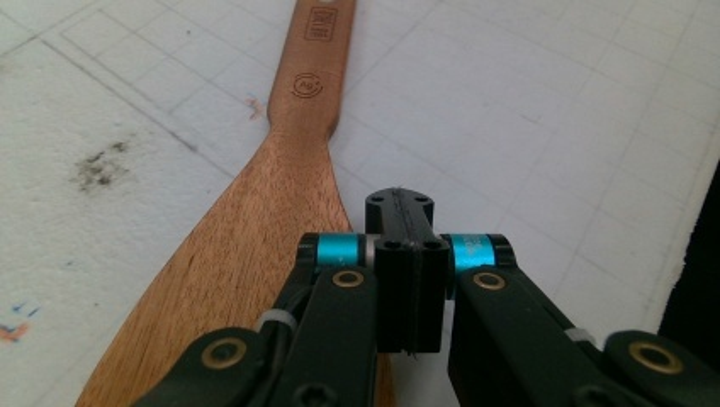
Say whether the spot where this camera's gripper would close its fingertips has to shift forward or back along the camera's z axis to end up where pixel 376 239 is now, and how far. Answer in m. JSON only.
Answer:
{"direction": "back", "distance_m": 0.038}

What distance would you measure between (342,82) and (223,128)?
4.6cm

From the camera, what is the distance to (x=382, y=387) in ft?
0.31

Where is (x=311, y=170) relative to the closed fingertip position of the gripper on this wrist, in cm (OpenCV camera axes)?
(-2.5, -1.8, 0.7)

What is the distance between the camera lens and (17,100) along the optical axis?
0.14 metres

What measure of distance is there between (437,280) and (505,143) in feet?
0.26

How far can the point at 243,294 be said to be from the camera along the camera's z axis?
0.10 m

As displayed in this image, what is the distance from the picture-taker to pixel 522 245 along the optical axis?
114mm

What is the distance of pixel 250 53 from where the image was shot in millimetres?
151

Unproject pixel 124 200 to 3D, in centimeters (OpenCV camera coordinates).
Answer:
(-7.7, -0.1, 12.0)

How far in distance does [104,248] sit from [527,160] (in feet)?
0.46

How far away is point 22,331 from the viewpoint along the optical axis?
0.332ft

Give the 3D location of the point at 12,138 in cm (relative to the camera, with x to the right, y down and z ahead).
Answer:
(-12.4, -2.3, 13.1)

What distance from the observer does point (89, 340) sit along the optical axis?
0.329ft

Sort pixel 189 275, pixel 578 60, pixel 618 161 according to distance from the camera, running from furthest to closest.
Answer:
pixel 578 60, pixel 618 161, pixel 189 275

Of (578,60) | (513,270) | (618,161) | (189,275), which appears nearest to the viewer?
(513,270)

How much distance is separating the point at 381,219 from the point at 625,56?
141 mm

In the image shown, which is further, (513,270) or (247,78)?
(247,78)

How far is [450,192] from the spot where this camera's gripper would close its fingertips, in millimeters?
25

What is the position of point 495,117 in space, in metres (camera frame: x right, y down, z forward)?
(0.050, -0.032, 0.136)

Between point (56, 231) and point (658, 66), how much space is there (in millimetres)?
229

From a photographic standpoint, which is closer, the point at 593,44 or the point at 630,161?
the point at 630,161

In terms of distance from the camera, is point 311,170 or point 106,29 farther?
point 106,29

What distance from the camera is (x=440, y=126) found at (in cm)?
13.4

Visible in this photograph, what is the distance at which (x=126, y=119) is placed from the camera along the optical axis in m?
0.14

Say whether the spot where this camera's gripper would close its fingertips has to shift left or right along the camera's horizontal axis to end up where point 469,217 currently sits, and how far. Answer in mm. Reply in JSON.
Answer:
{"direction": "right", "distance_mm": 25}

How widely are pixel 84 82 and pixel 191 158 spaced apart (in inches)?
2.41
